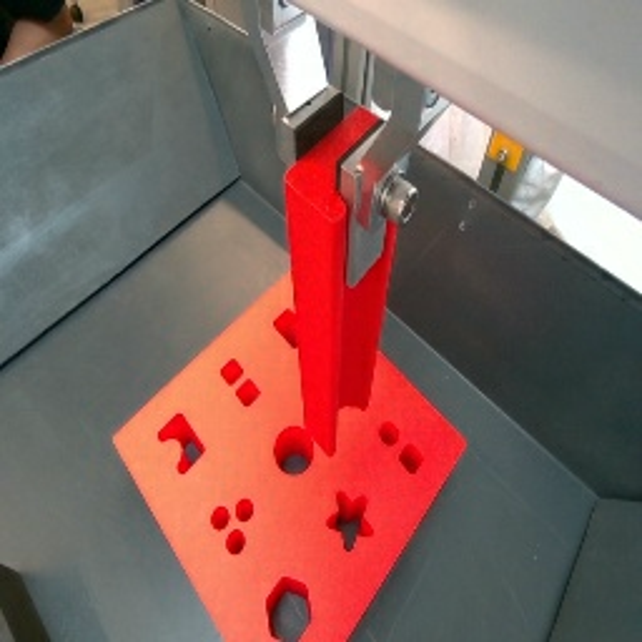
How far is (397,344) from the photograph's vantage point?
1.511 ft

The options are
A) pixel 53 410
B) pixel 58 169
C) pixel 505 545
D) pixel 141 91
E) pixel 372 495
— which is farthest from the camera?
pixel 141 91

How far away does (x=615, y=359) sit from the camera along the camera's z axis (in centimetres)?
33.1

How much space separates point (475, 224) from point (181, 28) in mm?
428

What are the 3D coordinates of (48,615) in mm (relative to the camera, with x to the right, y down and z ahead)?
(-223, 187, 327)

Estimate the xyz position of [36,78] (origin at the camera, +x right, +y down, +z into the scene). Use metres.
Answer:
(-0.308, -0.202, 0.430)

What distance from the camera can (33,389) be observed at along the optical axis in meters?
0.423

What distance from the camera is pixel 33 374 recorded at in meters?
0.432

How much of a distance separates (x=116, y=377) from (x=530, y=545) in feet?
1.447

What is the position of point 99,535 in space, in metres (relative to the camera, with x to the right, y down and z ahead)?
(-0.197, 0.148, 0.356)

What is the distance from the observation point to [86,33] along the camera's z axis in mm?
453

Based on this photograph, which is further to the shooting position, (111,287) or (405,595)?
(111,287)

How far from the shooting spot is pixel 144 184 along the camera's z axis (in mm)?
506

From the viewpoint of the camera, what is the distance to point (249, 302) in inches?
19.06

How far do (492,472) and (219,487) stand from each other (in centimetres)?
26.8

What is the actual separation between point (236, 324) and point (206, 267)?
0.131 meters

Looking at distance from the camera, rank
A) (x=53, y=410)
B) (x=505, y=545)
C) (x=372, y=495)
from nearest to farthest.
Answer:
(x=372, y=495) < (x=505, y=545) < (x=53, y=410)

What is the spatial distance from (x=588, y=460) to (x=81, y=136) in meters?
0.611

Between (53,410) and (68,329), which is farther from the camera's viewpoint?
(68,329)

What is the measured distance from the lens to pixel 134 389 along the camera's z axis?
1.396 feet

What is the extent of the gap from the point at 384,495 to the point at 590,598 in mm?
180

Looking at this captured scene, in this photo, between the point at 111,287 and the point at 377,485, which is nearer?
the point at 377,485

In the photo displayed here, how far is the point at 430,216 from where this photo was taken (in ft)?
1.351
